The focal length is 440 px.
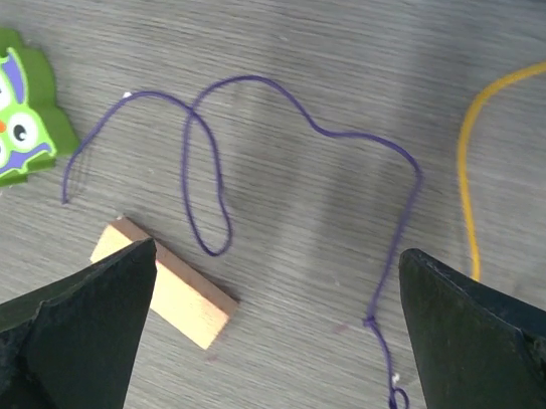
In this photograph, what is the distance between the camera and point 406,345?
0.649 feet

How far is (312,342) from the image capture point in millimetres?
211

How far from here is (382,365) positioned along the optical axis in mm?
203

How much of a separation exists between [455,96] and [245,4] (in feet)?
0.314

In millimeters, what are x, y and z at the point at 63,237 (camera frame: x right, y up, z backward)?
(-115, -18, -242)

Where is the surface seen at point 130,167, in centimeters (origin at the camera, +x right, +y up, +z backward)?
(-7.1, 1.9, -22.0)

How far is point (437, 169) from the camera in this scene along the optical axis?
0.178m

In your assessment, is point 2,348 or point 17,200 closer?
point 2,348

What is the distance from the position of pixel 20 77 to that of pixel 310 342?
0.187 m

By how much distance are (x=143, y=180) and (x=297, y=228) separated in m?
0.082

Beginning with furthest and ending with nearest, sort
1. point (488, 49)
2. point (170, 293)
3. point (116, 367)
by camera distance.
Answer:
point (170, 293) > point (488, 49) > point (116, 367)

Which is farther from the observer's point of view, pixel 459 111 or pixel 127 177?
pixel 127 177

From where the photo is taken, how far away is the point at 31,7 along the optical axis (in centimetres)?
21.7

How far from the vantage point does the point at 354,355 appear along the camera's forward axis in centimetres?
20.6

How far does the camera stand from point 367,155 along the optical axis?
0.607 feet

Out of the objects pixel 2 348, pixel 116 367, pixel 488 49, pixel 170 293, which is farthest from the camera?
pixel 170 293

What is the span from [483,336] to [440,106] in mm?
111

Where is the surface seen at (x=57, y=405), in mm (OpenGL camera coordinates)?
(-43, -40, -87)

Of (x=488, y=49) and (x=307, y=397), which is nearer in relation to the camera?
(x=488, y=49)

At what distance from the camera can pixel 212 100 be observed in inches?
7.86

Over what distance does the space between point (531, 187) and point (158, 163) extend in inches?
6.52

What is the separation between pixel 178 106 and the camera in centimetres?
20.5
